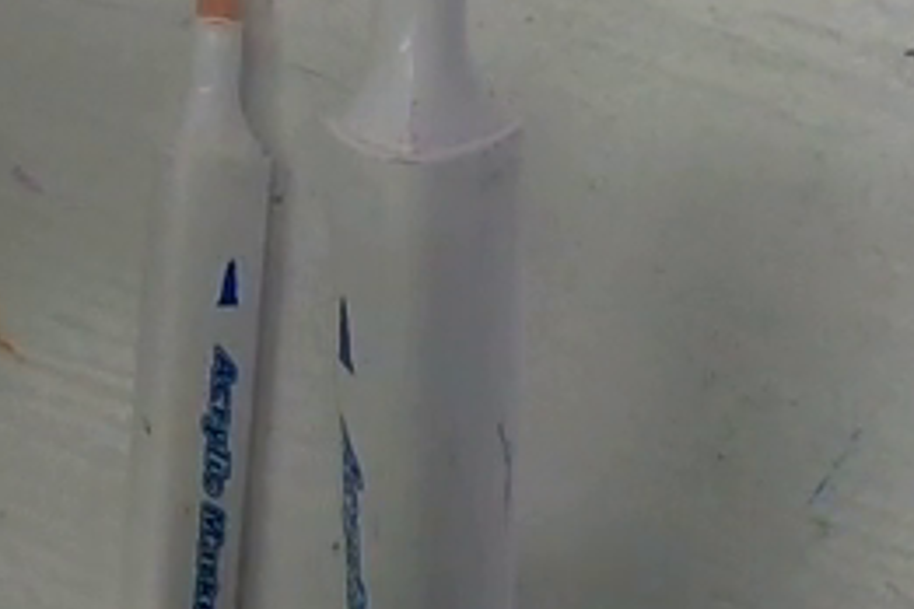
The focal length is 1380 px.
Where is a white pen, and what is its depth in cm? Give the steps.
Pixel: (215, 187)
Opposite edges: (136, 372), (258, 382)
Size in the image = sqrt((258 - 136)^2 + (382 - 372)^2) = 122 px
Physical size ≈ 1.3 cm
Distance from the camera = focal length * physical size / size in the image = 1380 * 1.3 / 122 = 14.7 cm
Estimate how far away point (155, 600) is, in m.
0.150
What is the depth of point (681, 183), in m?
0.141
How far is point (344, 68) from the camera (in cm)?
14.3
